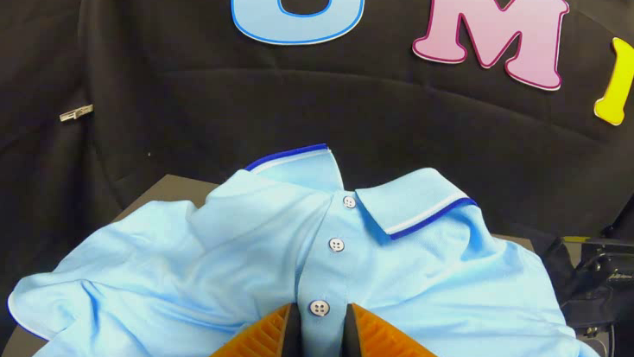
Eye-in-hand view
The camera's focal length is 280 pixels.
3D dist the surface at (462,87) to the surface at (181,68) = 683mm
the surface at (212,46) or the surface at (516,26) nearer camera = the surface at (516,26)
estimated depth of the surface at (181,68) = 626mm
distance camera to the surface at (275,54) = 581mm
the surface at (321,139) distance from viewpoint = 690mm
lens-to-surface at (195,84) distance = 649mm
